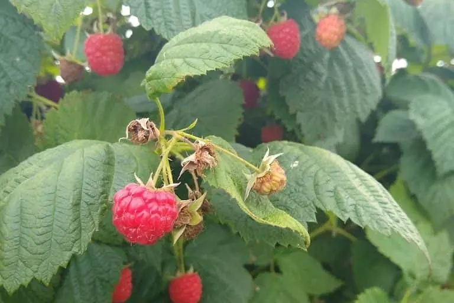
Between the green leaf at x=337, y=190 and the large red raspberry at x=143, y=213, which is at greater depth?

The green leaf

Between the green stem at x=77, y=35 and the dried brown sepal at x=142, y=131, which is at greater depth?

The green stem

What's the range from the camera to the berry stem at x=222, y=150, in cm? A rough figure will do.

25 centimeters

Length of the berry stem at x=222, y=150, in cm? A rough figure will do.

3 centimeters

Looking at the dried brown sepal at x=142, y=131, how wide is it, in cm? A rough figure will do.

1 centimeter

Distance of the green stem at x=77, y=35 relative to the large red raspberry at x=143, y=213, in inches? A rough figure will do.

7 inches

